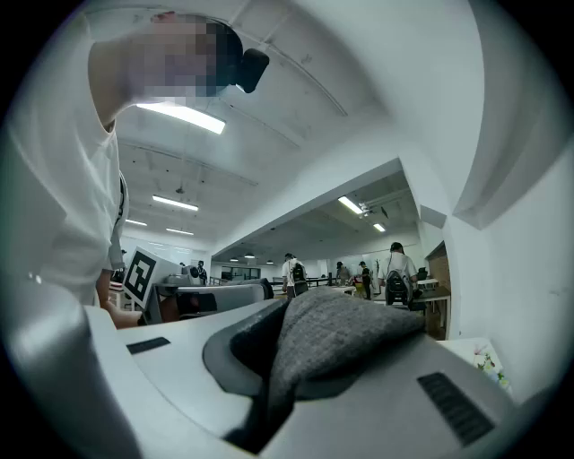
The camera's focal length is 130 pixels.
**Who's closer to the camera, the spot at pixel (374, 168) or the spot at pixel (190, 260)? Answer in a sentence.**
Comparing how far the spot at pixel (374, 168) and the spot at pixel (190, 260) are from the camera, the nearer is the spot at pixel (374, 168).

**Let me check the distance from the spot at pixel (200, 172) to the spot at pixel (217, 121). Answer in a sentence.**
The estimated distance from the spot at pixel (217, 121) to the spot at pixel (200, 172) is 2.61 meters.

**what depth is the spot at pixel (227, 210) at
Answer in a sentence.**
The spot at pixel (227, 210) appears at a camera distance of 5.64 meters.

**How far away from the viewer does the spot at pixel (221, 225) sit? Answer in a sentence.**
The distance between the camera and the spot at pixel (221, 225) comes out to 6.32 meters.

